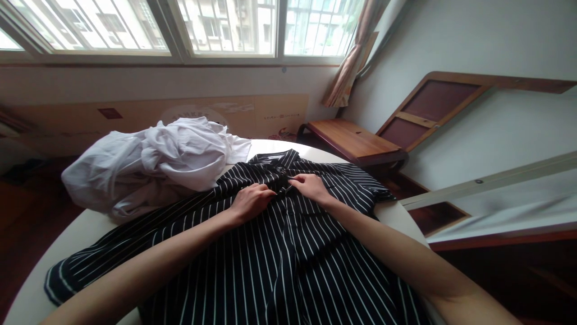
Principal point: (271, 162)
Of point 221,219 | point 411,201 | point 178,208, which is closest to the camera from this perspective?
point 221,219

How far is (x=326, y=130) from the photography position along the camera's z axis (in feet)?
4.031

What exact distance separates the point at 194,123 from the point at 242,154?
8.07 inches

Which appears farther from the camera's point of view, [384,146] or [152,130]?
[384,146]

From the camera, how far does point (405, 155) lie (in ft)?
3.523

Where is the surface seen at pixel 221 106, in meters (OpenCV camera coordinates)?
(-0.419, -0.622, 1.198)

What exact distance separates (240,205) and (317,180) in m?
0.196

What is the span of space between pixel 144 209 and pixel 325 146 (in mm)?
1130

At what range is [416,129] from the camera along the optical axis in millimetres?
1053

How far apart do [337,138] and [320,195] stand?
3.272 ft

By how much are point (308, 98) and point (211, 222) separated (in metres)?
1.581

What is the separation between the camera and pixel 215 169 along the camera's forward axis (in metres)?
0.349

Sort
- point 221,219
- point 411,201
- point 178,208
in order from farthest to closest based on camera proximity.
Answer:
point 411,201 → point 178,208 → point 221,219

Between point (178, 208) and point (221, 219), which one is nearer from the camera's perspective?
point (221, 219)

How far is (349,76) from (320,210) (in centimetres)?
147.0

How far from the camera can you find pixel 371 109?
1353mm

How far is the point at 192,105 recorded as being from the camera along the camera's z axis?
1138 millimetres

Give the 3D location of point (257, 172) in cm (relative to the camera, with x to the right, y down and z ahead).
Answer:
(-4.4, 4.1, 45.3)

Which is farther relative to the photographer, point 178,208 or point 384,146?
point 384,146

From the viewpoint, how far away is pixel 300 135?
1519 millimetres

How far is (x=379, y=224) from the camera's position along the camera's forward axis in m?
0.249

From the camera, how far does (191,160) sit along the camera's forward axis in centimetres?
33.4

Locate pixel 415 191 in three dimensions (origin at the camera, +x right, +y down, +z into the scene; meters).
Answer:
(1.142, 0.306, 1.133)
